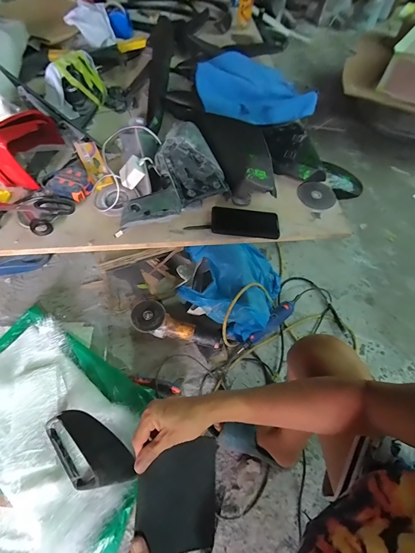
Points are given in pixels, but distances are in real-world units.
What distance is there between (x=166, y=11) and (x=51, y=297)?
1259 millimetres

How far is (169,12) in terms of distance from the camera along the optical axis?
1.228 meters

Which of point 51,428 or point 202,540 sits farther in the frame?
point 51,428

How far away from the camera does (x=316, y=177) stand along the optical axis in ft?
2.568

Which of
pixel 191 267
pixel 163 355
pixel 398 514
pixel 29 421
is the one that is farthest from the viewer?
pixel 191 267

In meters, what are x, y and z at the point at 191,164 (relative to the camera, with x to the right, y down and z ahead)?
(-0.037, -0.264, 0.692)

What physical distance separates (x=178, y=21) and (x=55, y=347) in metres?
1.404

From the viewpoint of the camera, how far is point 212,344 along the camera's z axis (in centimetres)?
90.4

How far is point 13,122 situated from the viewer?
622mm

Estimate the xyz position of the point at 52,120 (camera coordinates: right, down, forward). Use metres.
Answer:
(-0.407, -0.410, 0.771)

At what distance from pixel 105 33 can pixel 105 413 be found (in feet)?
4.126

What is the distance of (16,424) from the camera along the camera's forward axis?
76.1cm

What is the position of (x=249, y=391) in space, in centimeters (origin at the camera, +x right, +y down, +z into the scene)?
(5.9, 16.1, 41.1)

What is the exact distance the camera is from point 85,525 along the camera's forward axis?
671mm

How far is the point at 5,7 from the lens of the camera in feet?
3.502

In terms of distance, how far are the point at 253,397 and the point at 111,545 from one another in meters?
0.566

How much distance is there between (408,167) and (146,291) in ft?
4.815

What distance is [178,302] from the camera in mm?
1006

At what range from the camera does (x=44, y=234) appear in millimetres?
640

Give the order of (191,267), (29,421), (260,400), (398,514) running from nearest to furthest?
(398,514)
(260,400)
(29,421)
(191,267)

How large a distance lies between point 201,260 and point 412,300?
77.8cm

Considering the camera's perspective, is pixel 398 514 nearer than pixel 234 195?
Yes
